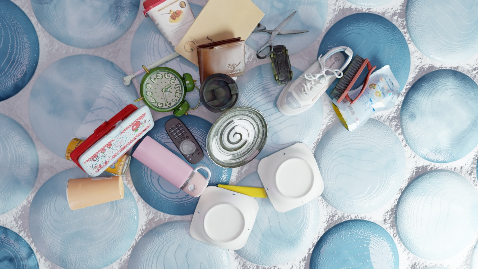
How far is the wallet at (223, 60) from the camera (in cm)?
86.3
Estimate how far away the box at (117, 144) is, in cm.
80.8
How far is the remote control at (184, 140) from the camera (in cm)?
89.8
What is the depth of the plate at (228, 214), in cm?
90.8
